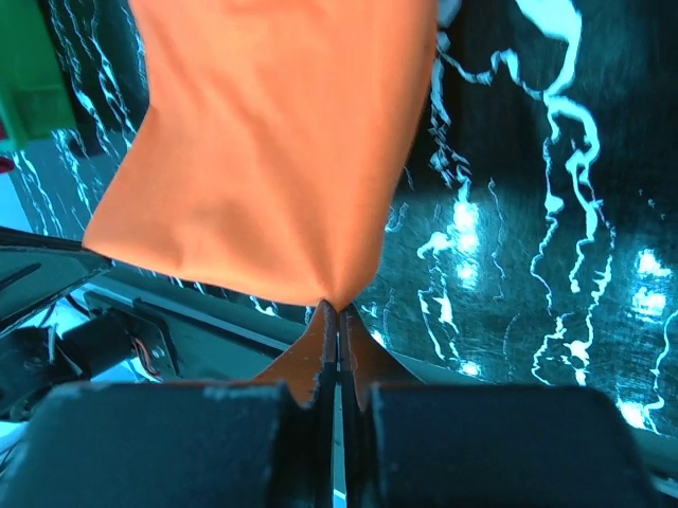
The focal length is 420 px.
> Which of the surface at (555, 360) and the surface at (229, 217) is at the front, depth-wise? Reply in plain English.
The surface at (555, 360) is in front.
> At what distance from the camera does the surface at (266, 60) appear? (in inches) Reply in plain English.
Around 8.7 inches.
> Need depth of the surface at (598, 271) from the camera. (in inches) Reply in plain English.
Around 6.7 inches.
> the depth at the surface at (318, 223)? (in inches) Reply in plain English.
Approximately 7.8 inches.
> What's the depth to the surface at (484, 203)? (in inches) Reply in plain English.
Its depth is about 7.4 inches.
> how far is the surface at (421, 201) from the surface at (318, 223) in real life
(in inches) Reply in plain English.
approx 2.1 inches
